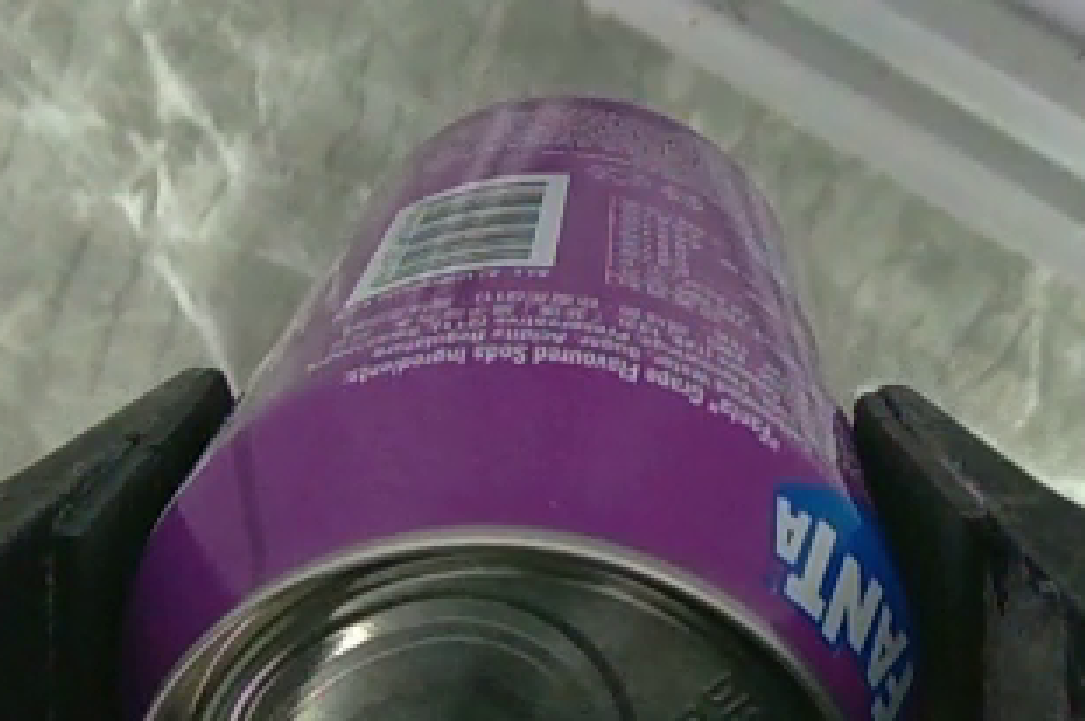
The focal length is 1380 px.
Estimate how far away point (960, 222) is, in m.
0.273
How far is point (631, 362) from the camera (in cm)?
10.7
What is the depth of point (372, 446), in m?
0.097
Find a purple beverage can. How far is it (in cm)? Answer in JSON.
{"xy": [526, 656], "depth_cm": 9.2}
